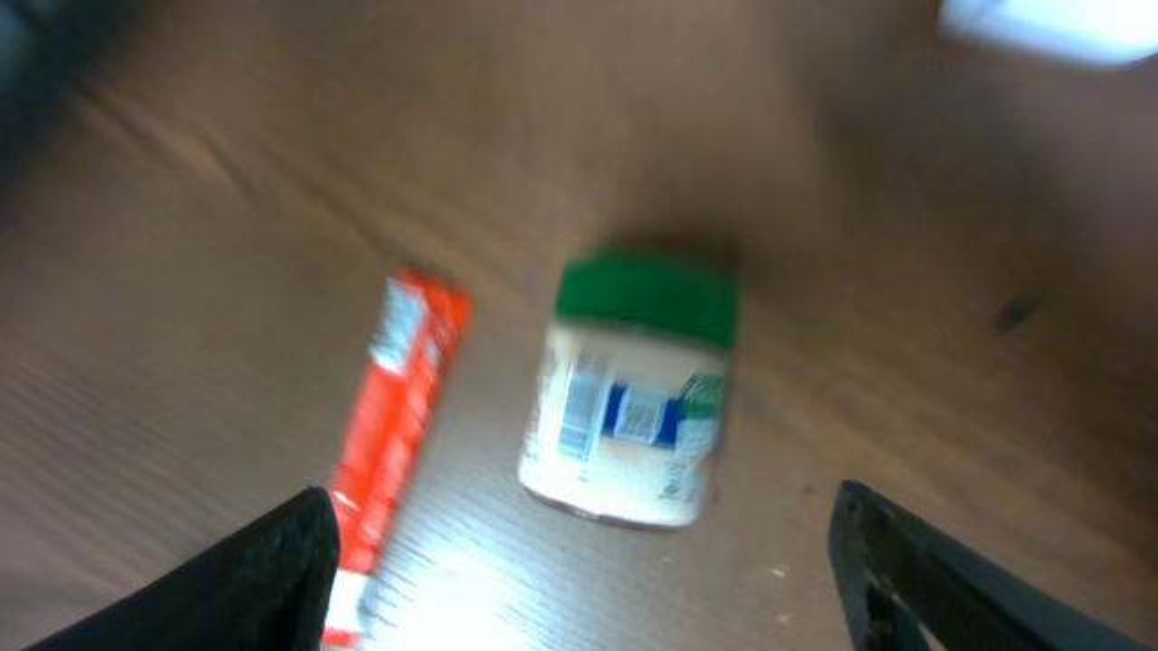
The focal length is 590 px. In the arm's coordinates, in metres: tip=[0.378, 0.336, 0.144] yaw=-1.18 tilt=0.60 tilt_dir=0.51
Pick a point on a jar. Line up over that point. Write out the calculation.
Jar: at (630, 398)
Spot straight below the gripper: (595, 484)
Error right in the image ≈ 0.011 m
Error up in the image ≈ 0.026 m
Image right, in the arm's axes = (cos(yaw), sin(yaw)) = (cos(-1.18), sin(-1.18)) = (0.381, -0.925)
Image up, in the arm's axes = (-sin(yaw), cos(yaw)) = (0.925, 0.381)
Move = error right × image right + error up × image up = 0.011 × (0.381, -0.925) + 0.026 × (0.925, 0.381) = (0.028, 0.000) m
New position = tip + move = (0.378, 0.336) + (0.028, 0.000) = (0.406, 0.336) m
Distance to move = √(0.028² + 0.000²) = 0.028 m
Lined up already (within 0.02 m)? 0.028 ≥ 0.02, so no
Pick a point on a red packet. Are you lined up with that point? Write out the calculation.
Red packet: at (391, 434)
Spot straight below the gripper: (595, 484)
Error right in the image ≈ -0.088 m
Error up in the image ≈ 0.012 m
Image right, in the arm's axes = (cos(yaw), sin(yaw)) = (cos(-1.18), sin(-1.18)) = (0.381, -0.925)
Image up, in the arm's axes = (-sin(yaw), cos(yaw)) = (0.925, 0.381)
Move = error right × image right + error up × image up = -0.088 × (0.381, -0.925) + 0.012 × (0.925, 0.381) = (-0.022, 0.086) m
New position = tip + move = (0.378, 0.336) + (-0.022, 0.086) = (0.356, 0.422) m
Distance to move = √((-0.022)² + 0.086²) = 0.089 m
Lined up (within 0.02 m)? 0.089 ≥ 0.02, so no
